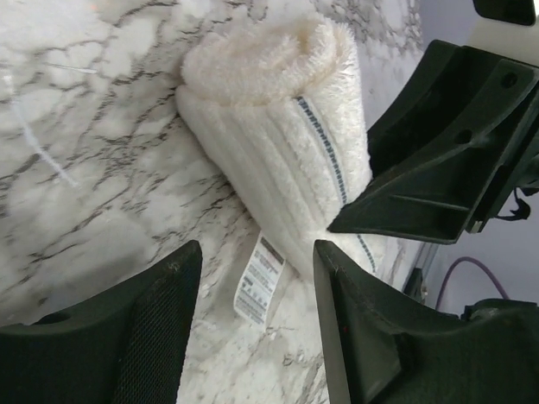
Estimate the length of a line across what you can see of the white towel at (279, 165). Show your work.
True size: about 13.4 cm
Edge pixels: (258, 23), (295, 268)
Apparent size = sqrt((295 - 258)^2 + (268 - 23)^2) = 248 px
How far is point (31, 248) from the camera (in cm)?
12.0
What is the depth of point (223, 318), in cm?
19.8
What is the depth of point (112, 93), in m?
0.142
